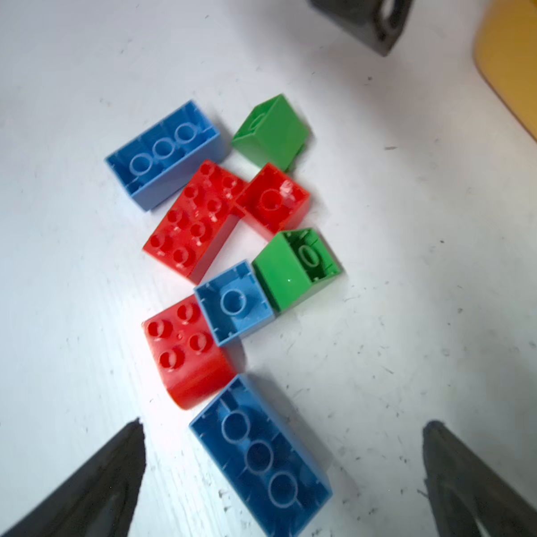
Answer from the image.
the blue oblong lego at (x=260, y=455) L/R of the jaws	left
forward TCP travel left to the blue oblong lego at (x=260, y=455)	2.7 centimeters
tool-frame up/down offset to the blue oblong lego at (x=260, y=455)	5.1 centimeters down
